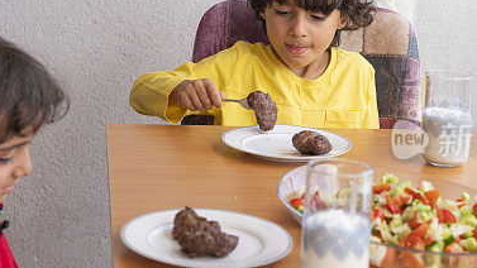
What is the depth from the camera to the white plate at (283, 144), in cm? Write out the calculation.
Opposite edges: (222, 142), (351, 142)
True size across the line of sight ~ 24.9 cm
Size in pixels = 351 - 222 = 129 px
Focal length ~ 950 px
Depth = focal length * true size / size in pixels = 950 * 24.9 / 129 = 183.4 cm
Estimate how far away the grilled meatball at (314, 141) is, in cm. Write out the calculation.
Opposite edges: (292, 143), (331, 143)
True size across the line of sight ~ 7.2 cm
Size in pixels = 331 - 292 = 39 px
Depth = focal length * true size / size in pixels = 950 * 7.2 / 39 = 175.4 cm
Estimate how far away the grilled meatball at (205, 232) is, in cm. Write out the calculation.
Opposite edges: (174, 215), (235, 249)
True size across the line of sight ~ 9.0 cm
Size in pixels = sqrt((235 - 174)**2 + (249 - 215)**2) = 70 px
Depth = focal length * true size / size in pixels = 950 * 9.0 / 70 = 122.1 cm
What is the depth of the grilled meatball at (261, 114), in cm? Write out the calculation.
Opposite edges: (252, 92), (272, 129)
True size across the line of sight ~ 8.4 cm
Size in pixels = sqrt((272 - 252)**2 + (129 - 92)**2) = 42 px
Depth = focal length * true size / size in pixels = 950 * 8.4 / 42 = 190.0 cm
